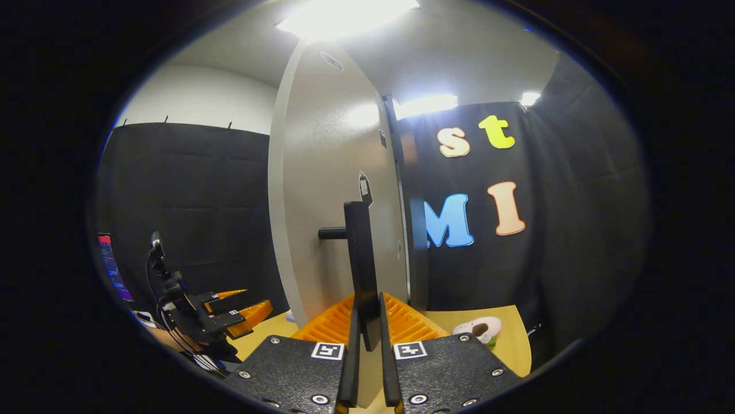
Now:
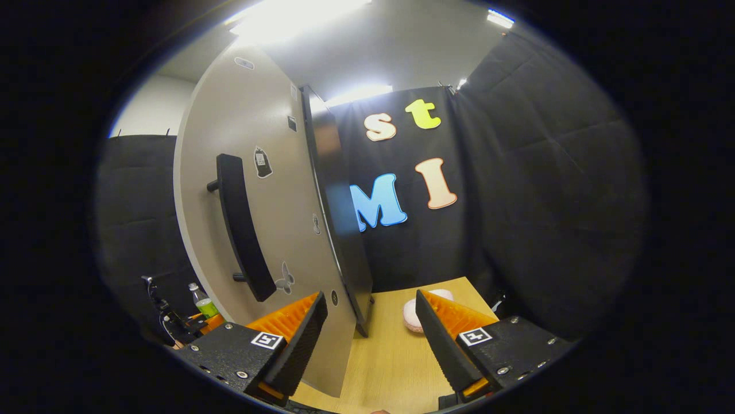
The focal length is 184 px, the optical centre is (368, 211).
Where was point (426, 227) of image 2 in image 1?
[490, 253]
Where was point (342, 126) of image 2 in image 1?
[415, 138]
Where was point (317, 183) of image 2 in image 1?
[403, 206]
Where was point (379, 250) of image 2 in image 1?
[439, 270]
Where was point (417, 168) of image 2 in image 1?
[489, 190]
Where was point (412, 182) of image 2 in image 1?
[483, 205]
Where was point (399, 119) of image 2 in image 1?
[473, 135]
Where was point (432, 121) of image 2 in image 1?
[506, 141]
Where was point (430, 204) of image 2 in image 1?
[498, 230]
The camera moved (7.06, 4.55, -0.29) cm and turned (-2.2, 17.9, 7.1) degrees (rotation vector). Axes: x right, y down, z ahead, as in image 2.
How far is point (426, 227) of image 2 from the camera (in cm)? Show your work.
In image 1: (490, 253)
Lens distortion: too large to triangulate
Estimated depth ≈ 90.8 cm
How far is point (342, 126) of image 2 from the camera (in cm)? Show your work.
In image 1: (415, 138)
Lens distortion: too large to triangulate
Estimated depth ≈ 108.7 cm
